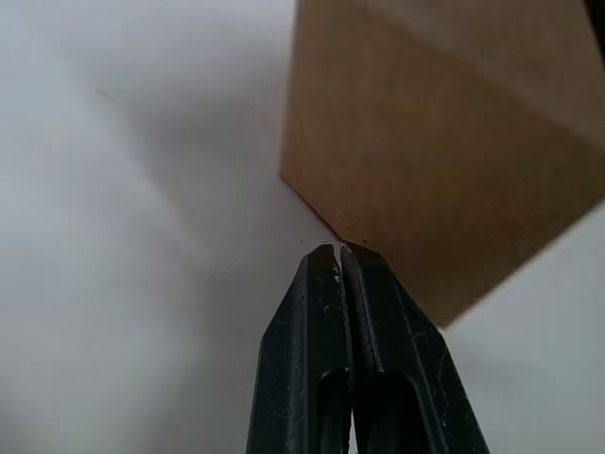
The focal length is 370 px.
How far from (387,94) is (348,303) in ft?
0.134

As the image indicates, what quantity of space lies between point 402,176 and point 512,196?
22 millimetres

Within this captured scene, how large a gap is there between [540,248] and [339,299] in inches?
1.44

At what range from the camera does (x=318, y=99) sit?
0.281ft

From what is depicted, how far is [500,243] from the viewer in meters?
0.069

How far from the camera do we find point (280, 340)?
63 mm

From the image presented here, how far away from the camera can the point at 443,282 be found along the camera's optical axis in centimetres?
8.3

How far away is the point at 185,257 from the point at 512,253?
7.8 centimetres

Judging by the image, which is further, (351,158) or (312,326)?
(351,158)

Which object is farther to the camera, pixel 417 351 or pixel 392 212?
pixel 392 212

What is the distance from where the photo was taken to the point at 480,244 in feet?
0.237

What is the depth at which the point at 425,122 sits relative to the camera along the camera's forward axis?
68mm

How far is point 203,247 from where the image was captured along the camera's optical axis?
0.103 m

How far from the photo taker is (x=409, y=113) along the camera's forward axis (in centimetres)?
7.0

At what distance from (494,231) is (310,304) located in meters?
0.037

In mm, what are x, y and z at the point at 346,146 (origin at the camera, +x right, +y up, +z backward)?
(10, 19, -87)

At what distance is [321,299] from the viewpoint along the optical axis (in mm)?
68

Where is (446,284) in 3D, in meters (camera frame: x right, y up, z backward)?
(0.032, -0.013, -0.083)

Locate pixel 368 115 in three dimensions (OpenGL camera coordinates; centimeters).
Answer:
(1.3, 2.3, -7.7)

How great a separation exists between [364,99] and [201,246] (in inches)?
2.31
